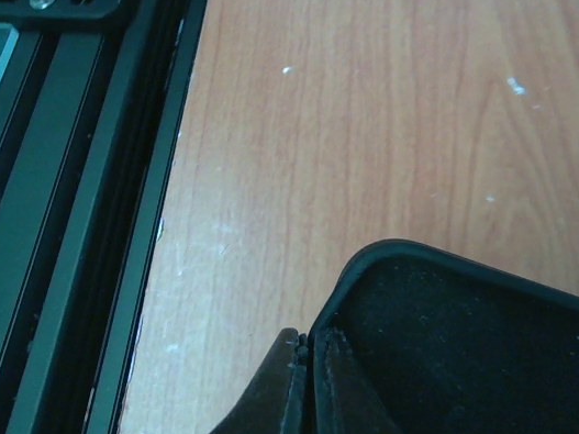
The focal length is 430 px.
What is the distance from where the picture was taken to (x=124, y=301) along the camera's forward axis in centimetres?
15.8

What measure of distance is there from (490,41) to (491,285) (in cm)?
10.7

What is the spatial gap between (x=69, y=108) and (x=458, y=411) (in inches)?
7.07

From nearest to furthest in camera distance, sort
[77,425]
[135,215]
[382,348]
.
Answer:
[382,348] → [77,425] → [135,215]

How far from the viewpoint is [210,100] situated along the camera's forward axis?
17.8 cm

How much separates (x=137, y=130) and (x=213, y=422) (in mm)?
115

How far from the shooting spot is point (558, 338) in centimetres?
12.3

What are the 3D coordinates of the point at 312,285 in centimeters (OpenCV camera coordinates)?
(0.8, 2.3, 14.9)

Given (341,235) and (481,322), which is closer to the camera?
(481,322)

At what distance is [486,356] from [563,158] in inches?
3.29

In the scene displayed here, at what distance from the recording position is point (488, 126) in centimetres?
16.1

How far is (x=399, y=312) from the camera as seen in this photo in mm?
124

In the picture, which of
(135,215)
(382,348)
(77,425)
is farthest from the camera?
(135,215)

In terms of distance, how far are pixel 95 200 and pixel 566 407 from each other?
168 millimetres

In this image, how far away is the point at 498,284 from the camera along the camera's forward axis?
12.9 centimetres

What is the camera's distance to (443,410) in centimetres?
11.8

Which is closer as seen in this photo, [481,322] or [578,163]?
[481,322]

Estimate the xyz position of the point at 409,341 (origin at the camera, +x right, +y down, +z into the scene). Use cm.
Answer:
(3.4, 3.5, 12.2)

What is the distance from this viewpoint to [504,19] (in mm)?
176

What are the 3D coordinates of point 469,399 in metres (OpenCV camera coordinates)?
(0.050, 0.050, 0.119)

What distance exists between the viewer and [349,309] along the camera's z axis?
124 millimetres

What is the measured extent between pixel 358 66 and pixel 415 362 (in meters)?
0.117

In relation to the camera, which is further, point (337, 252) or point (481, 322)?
point (337, 252)
